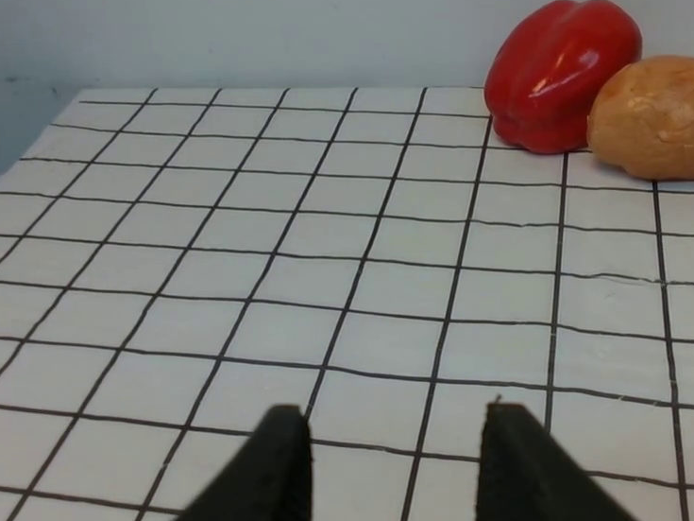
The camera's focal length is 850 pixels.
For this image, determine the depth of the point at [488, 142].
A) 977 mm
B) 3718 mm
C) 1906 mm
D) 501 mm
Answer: D
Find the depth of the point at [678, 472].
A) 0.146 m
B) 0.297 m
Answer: B
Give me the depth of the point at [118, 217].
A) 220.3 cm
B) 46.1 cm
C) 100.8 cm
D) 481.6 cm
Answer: B
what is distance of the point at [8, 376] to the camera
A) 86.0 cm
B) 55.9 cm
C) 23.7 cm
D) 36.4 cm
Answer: D
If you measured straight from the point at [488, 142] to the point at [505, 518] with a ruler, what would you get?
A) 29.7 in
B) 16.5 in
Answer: B
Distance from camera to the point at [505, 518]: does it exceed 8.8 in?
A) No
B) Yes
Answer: A
